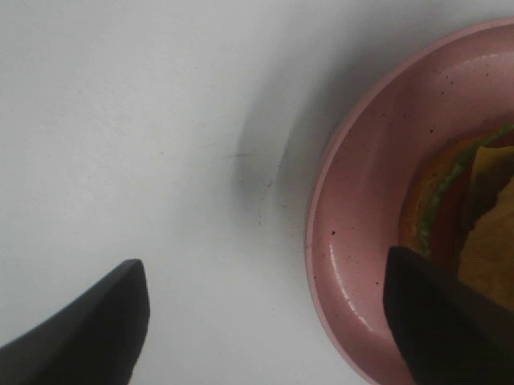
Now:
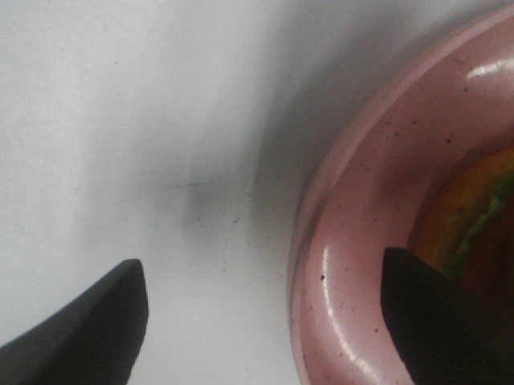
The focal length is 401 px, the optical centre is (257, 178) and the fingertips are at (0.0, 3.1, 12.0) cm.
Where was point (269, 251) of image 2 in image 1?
[293, 210]
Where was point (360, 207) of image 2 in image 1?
[363, 178]
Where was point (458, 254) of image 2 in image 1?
[431, 206]
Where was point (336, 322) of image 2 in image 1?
[343, 271]
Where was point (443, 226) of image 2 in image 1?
[422, 188]
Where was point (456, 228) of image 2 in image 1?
[431, 188]
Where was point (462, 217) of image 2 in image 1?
[435, 180]
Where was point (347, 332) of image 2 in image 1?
[352, 281]
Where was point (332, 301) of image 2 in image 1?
[341, 253]
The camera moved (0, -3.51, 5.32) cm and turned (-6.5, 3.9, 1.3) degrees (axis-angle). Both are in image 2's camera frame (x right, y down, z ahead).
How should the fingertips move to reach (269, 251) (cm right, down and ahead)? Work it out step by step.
Match in image 1: (293, 210)
Lens distortion: small
Without the rotation = (293, 210) rotated by (6.5, -3.9, -1.3) degrees = (266, 164)
Shift in y = 164 - 251 = -87 px
Pixels from centre = 164 - 178 = -14 px
Depth = (focal length * move down - pixels from centre * move ahead) / shift = (401 * (-3.51) - (-14) * 5.32) / (-87) = (-1407.51 - (-74.48)) / (-87) = -1333.03 / (-87) = 15.3 cm
Right of the camera = (x - centre x) * depth / focal length = (269 - 257) * 15.3 / 401 = 0.5 cm
Down from the camera = (y - centre y) * depth / focal length = (251 - 178) * 15.3 / 401 = 2.8 cm
Offset = (right, down, depth) - fingertips = (0.5, 2.8, 15.3) - (0.0, 3.1, 12.0) = (0.5, -0.3, 3.3) cm
Is that point where the fingertips would close? no
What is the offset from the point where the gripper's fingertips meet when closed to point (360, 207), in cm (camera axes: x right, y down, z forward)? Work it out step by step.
Match in image 1: (363, 178)
Lens distortion: small
Without the rotation = (363, 178) rotated by (6.5, -3.9, -1.3) degrees = (334, 131)
Shift in y = 131 - 207 = -76 px
Pixels from centre = 131 - 178 = -47 px
Depth = (focal length * move down - pixels from centre * move ahead) / shift = (401 * (-3.51) - (-47) * 5.32) / (-76) = (-1407.51 - (-250.04)) / (-76) = -1157.47 / (-76) = 15.2 cm
Right of the camera = (x - centre x) * depth / focal length = (360 - 257) * 15.2 / 401 = 3.9 cm
Down from the camera = (y - centre y) * depth / focal length = (207 - 178) * 15.2 / 401 = 1.1 cm
Offset = (right, down, depth) - fingertips = (3.9, 1.1, 15.2) - (0.0, 3.1, 12.0) = (3.9, -2.0, 3.2) cm
Is that point where the fingertips would close? no
